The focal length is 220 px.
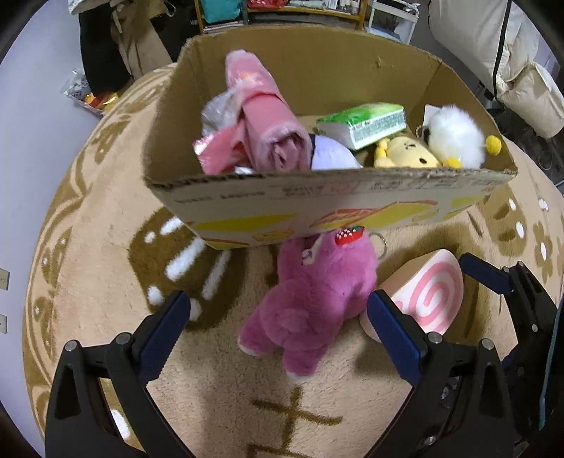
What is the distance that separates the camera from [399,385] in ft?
0.44

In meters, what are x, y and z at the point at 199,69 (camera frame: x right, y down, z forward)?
(-0.063, -0.128, 0.131)

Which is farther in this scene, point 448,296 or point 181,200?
point 448,296

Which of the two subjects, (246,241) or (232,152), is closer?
(232,152)

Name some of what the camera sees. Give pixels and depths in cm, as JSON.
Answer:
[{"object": "pink swirl", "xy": [428, 298], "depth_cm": 11.1}, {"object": "cardboard box", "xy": [338, 208], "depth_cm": 10.9}, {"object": "beige patterned rug", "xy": [105, 281], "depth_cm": 15.4}, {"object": "yellow plush", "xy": [405, 151], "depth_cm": 14.6}, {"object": "green tissue pack", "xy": [363, 121], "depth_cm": 15.3}, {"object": "rolled pink cloth", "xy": [264, 116], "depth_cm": 7.0}]

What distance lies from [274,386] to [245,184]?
0.15 meters

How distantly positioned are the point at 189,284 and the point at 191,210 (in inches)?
3.74

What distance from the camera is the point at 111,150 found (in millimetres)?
202

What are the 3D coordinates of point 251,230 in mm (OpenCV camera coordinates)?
(-16, 0, 126)

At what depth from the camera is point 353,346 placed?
14.7cm

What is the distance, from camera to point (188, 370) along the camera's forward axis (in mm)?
137

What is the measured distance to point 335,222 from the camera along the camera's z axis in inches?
5.24

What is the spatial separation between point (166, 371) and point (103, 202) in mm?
183

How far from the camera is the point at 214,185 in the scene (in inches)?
2.72

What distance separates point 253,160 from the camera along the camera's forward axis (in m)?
0.08

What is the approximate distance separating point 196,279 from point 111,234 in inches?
4.14

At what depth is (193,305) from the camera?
15.8cm

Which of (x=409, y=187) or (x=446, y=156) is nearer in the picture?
(x=409, y=187)
